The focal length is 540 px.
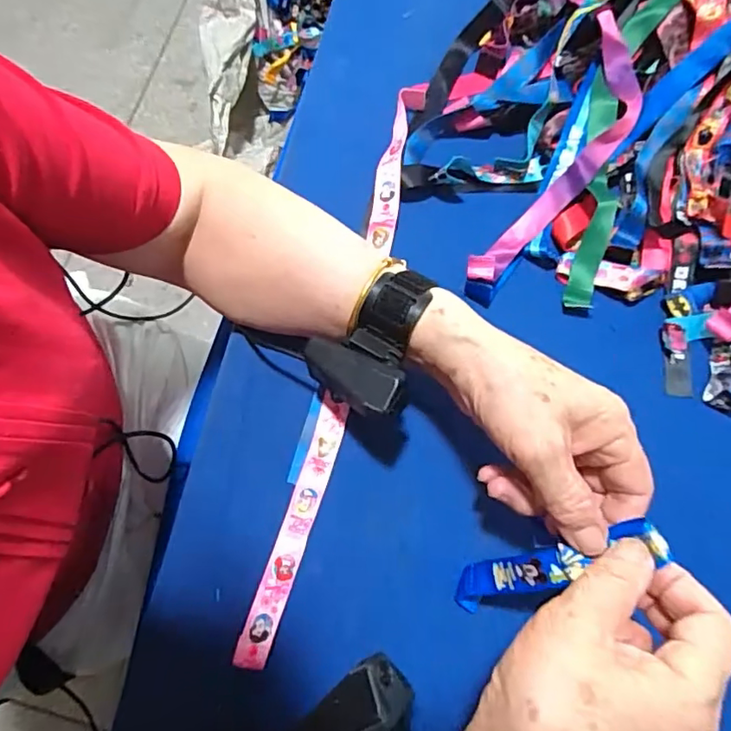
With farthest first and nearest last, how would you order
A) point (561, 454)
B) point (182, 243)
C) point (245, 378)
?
point (245, 378) > point (182, 243) > point (561, 454)

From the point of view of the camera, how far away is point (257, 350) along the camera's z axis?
1.294ft

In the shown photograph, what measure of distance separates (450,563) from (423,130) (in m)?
0.328

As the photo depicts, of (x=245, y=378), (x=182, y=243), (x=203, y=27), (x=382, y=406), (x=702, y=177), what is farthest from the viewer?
(x=203, y=27)

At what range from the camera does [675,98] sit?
0.427 m

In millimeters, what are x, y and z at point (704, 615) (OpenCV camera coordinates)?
(151, 111, 257)

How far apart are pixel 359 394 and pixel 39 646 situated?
12.72 inches

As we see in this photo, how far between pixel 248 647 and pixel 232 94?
2.947 ft

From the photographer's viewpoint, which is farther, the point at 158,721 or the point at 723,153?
the point at 723,153

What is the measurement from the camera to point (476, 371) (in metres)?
0.306

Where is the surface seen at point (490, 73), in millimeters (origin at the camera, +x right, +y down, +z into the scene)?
(105, -247, 457)

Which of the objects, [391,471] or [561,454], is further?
[391,471]

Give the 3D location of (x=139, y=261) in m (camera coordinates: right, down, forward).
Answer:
(-0.156, -0.072, 0.362)

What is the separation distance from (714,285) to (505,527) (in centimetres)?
24.5

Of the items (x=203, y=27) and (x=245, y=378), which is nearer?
(x=245, y=378)

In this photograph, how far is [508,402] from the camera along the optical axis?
0.294 meters

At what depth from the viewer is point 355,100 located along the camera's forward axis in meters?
0.474

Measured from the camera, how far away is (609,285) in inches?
16.68

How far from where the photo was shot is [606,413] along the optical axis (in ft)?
0.971

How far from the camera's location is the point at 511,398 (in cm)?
29.3

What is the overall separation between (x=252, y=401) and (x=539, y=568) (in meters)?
0.218

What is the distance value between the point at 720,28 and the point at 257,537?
0.510 m

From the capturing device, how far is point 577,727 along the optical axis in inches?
8.82
